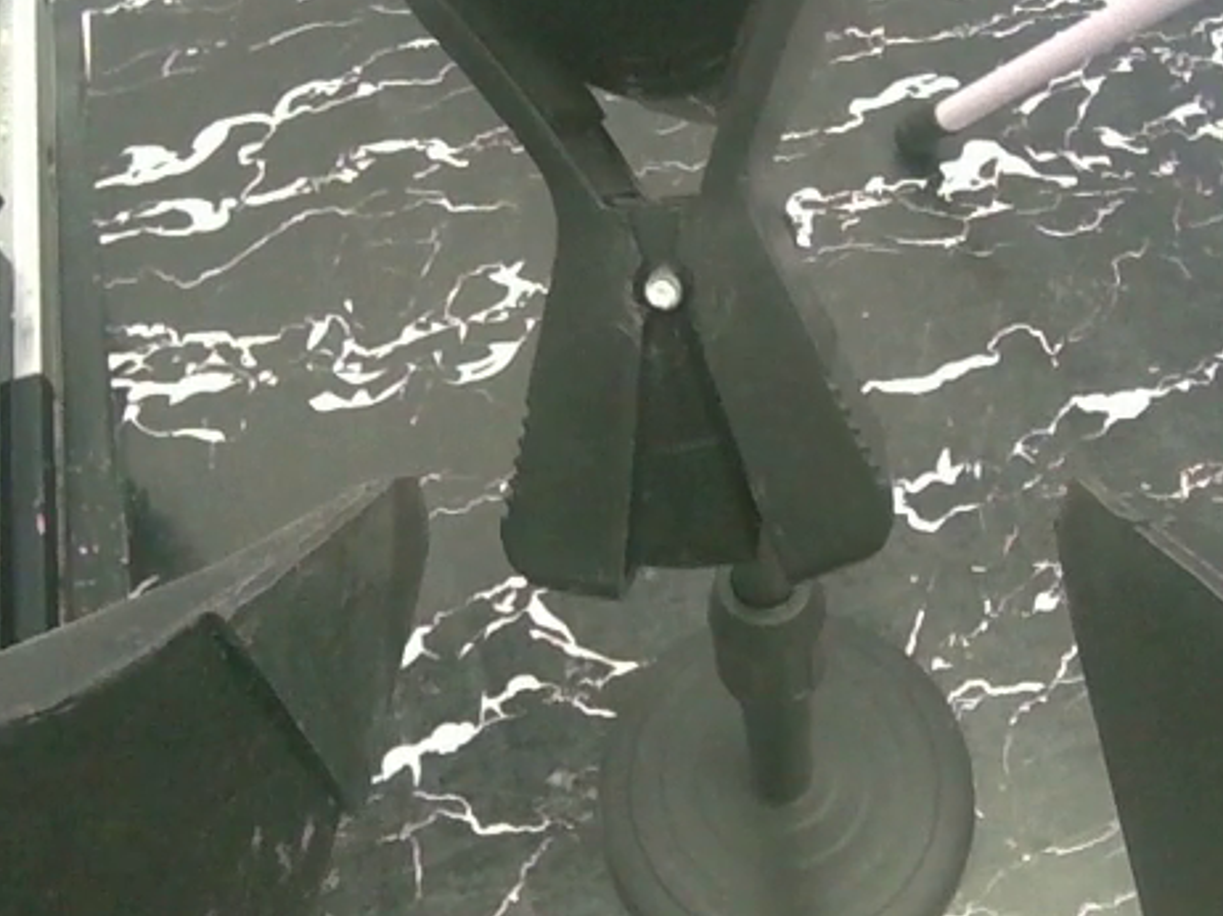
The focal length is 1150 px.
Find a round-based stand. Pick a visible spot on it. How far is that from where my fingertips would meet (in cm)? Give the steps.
Where the fingertips would meet: at (742, 498), depth ≈ 14.9 cm
Round-based stand: at (806, 888), depth ≈ 32.7 cm
Ahead = object depth - fingertip depth = 32.7 - 14.9 = 17.8 cm
Right of the fingertips ≈ 1.6 cm
Down from the fingertips ≈ 13.5 cm
Straight-line distance = sqrt(ahead^2 + right^2 + down^2) = sqrt(17.8^2 + 1.6^2 + 13.5^2) = 22.4 cm
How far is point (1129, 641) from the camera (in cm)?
12.2
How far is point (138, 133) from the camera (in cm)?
50.8
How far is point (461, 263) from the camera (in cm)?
46.2
